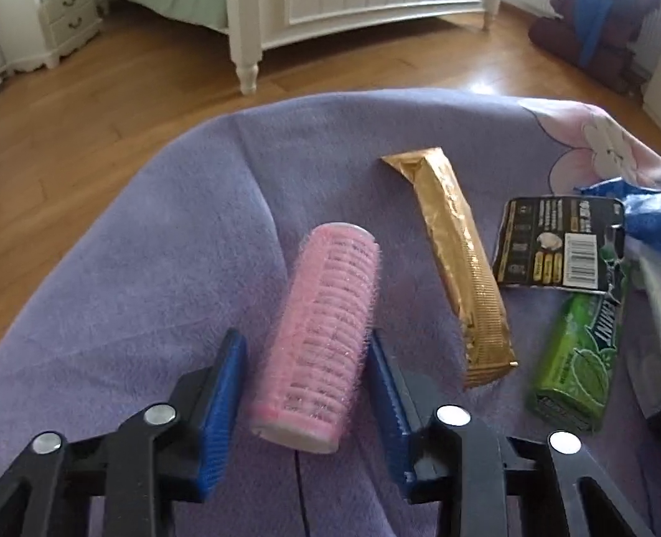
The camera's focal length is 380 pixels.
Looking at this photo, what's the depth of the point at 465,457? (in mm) 64mm
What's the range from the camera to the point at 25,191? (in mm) 933mm
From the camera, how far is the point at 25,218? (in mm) 871mm
